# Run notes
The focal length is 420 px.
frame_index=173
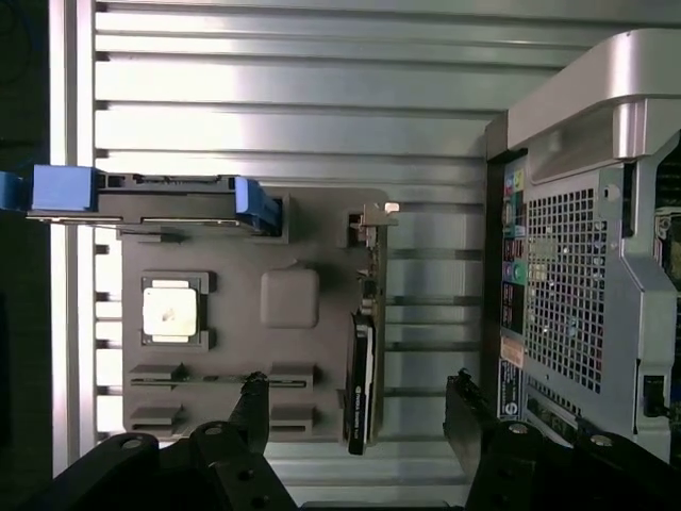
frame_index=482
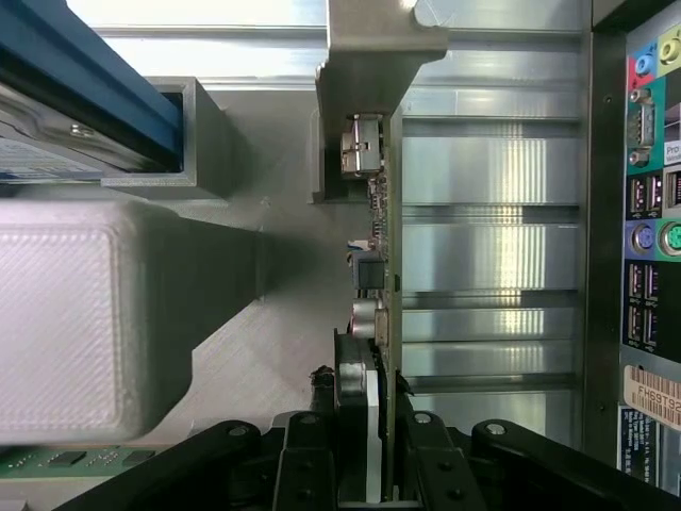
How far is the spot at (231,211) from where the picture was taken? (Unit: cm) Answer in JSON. {"estimate_cm": 18.3}
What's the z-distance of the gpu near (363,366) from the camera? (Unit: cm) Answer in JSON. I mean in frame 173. {"estimate_cm": 27.6}
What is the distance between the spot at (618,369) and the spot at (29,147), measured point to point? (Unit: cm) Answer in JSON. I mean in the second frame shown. {"estimate_cm": 23.1}
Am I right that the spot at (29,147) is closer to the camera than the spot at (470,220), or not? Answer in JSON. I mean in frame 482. {"estimate": true}
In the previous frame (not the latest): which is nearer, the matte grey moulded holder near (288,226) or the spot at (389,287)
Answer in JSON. {"estimate": "matte grey moulded holder near (288,226)"}
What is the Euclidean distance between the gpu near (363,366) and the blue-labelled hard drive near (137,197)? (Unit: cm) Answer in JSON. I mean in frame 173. {"estimate_cm": 16.9}
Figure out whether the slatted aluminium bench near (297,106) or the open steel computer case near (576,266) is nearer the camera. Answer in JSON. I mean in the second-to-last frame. {"estimate": "open steel computer case"}
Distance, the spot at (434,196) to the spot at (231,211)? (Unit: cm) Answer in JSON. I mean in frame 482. {"estimate_cm": 9.2}
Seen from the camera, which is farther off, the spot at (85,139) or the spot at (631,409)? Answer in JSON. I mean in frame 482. {"estimate": "spot at (631,409)"}
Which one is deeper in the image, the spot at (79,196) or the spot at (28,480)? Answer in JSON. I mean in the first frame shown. {"estimate": "spot at (28,480)"}
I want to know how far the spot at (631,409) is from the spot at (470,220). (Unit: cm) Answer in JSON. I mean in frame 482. {"estimate_cm": 10.8}
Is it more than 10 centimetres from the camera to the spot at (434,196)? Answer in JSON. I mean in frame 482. {"estimate": true}
